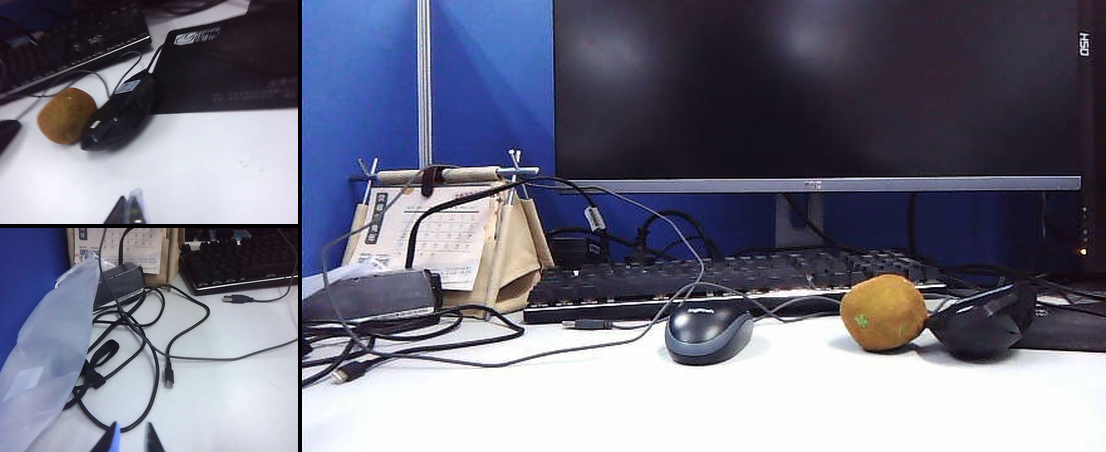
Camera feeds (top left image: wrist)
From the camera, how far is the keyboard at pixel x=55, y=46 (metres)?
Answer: Roughly 0.449 metres.
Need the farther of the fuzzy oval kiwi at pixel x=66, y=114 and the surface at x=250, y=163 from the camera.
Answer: The fuzzy oval kiwi at pixel x=66, y=114.
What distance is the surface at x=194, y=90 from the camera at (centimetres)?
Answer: Roughly 31.3 centimetres.
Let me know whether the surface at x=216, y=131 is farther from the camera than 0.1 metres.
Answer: Yes.
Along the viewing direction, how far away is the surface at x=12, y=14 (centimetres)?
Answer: Roughly 55.6 centimetres.
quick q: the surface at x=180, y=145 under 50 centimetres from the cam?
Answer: Yes.
